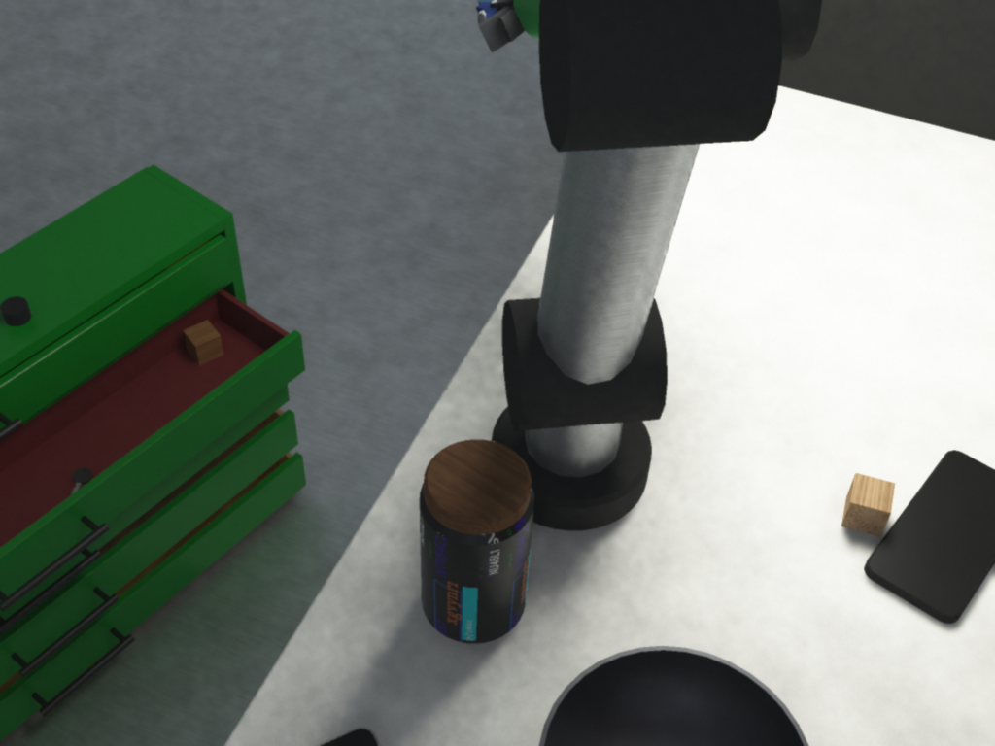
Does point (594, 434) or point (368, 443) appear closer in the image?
point (594, 434)

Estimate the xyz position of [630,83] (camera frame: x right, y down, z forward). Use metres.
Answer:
(0.060, -0.132, 0.573)

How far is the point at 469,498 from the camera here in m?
0.760

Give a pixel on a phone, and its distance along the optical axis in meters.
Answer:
(941, 539), 0.911 meters

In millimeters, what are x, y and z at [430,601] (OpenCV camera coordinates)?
(-44, 151, 831)

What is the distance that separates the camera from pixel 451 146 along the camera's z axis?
2.589 metres

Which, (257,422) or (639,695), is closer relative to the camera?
(639,695)

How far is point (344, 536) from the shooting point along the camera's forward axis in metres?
1.914

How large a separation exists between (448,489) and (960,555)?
39.1cm

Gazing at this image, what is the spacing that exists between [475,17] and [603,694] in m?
2.370

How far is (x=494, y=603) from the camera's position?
31.95 inches

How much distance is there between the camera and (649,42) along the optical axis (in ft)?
1.863

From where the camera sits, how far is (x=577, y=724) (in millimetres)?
783

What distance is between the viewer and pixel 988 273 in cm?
112.3

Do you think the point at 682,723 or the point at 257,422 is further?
the point at 257,422

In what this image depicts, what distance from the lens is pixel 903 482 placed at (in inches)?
37.67

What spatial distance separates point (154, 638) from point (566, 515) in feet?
3.509

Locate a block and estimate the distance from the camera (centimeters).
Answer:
(868, 504), 90.4 centimeters

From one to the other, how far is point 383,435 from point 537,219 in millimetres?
615
